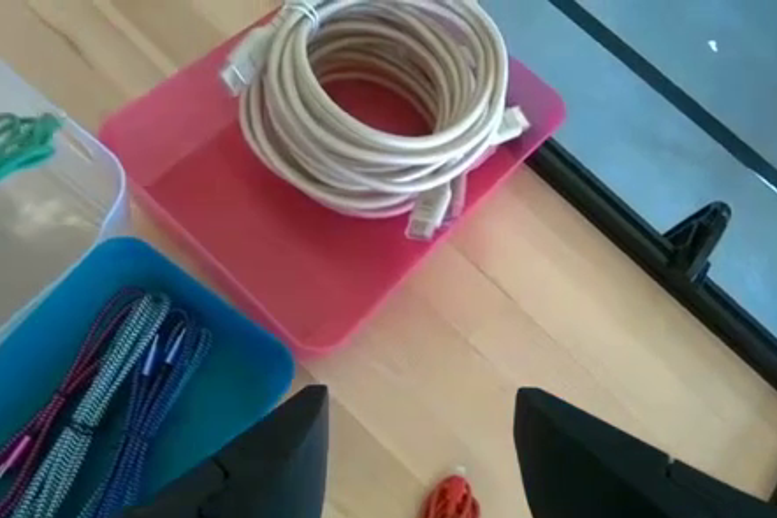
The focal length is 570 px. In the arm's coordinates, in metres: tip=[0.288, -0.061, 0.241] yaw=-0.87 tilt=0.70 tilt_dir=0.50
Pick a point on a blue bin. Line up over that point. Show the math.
Blue bin: pixel (222, 373)
Going straight down, the gripper lands at: (321, 476)
Gap right in the picture ≈ -0.063 m
Gap up in the picture ≈ 0.061 m
Picture right, in the arm's axes = (cos(yaw), sin(yaw)) = (cos(-0.87), sin(-0.87)) = (0.645, -0.764)
Picture up, in the arm's axes = (-sin(yaw), cos(yaw)) = (0.764, 0.645)
Move = gap right × picture right + gap up × picture up = -0.063 × (0.645, -0.764) + 0.061 × (0.764, 0.645) = (0.006, 0.087) m
Goal = tip + move = (0.288, -0.061) + (0.006, 0.087) = (0.294, 0.026) m
Length of the move = √(0.006² + 0.087²) = 0.087 m
Already lined up (within 0.02 m)? 0.087 ≥ 0.02, so no
